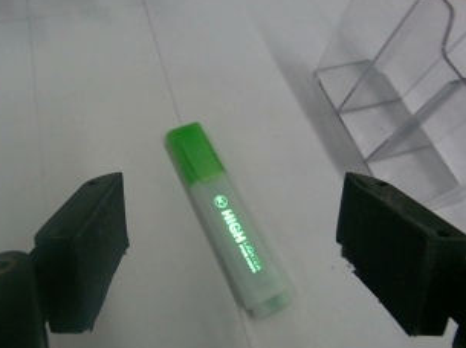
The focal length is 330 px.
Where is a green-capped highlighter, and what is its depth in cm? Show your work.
Location: (255, 277)
Opposite edges: (180, 127), (273, 312)
Size in pixels = sqrt((273 - 180)^2 + (312 - 127)^2) = 207 px
True size ≈ 11.7 cm
Depth = focal length * true size / size in pixels = 330 * 11.7 / 207 = 18.7 cm
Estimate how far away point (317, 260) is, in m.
0.192
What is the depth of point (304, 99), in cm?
24.3
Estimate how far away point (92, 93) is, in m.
0.230
